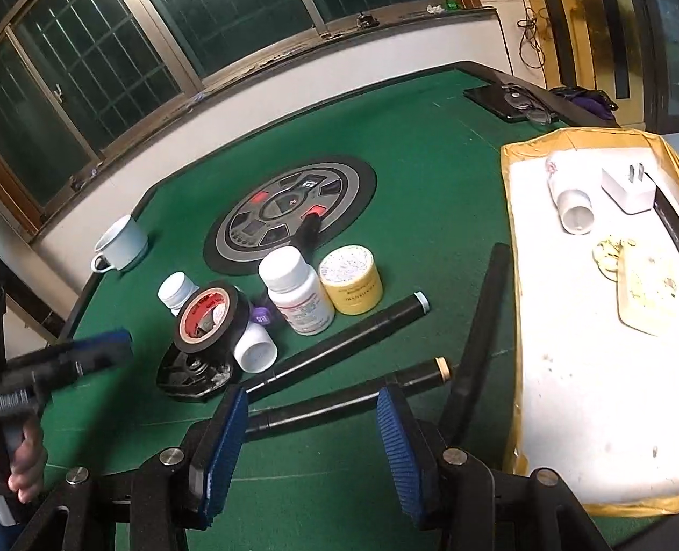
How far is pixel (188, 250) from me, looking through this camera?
About 41.6 centimeters from the camera.
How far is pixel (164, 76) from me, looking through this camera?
About 120.8 centimeters from the camera.
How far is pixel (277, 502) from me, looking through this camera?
About 15.6 centimeters from the camera.
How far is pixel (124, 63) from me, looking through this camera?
About 110.7 centimeters from the camera.
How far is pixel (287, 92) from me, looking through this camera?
About 122.4 centimeters from the camera.
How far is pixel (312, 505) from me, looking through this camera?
About 15.0 centimeters from the camera.
